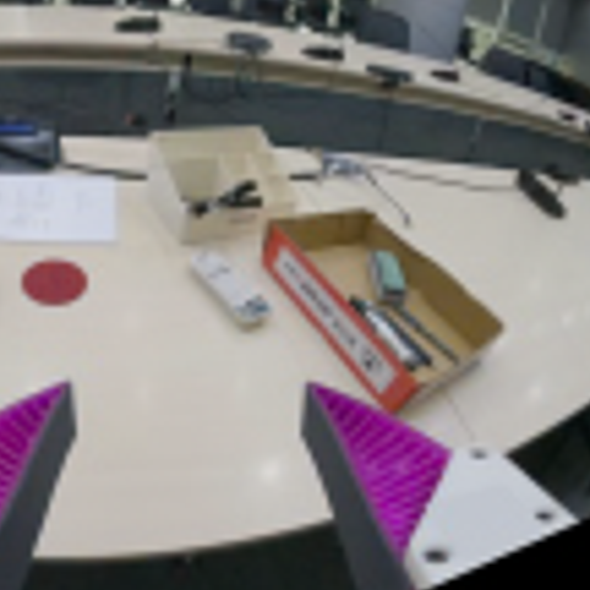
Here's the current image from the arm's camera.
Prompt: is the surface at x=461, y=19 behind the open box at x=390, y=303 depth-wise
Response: yep

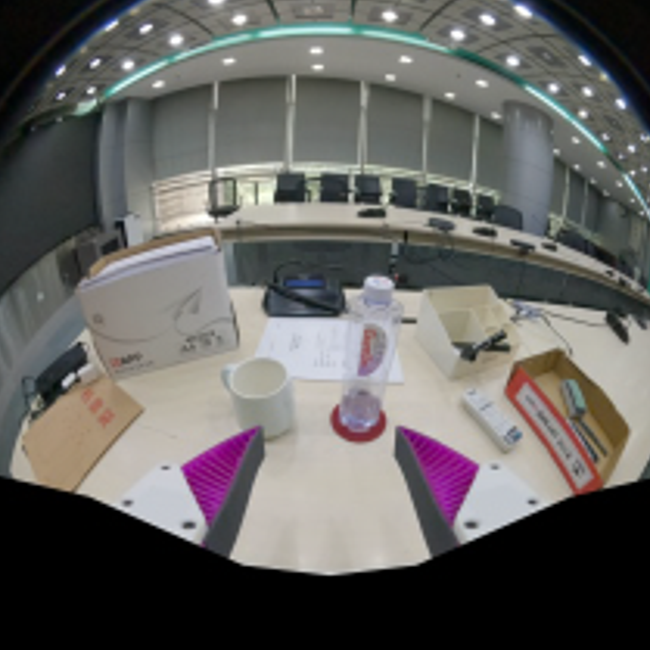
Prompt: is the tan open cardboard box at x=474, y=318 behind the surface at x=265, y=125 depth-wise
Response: nope

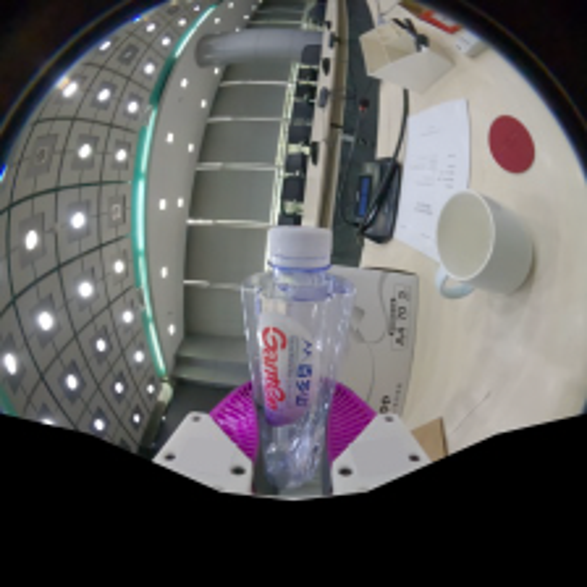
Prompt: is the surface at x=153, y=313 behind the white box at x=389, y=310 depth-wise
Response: yep

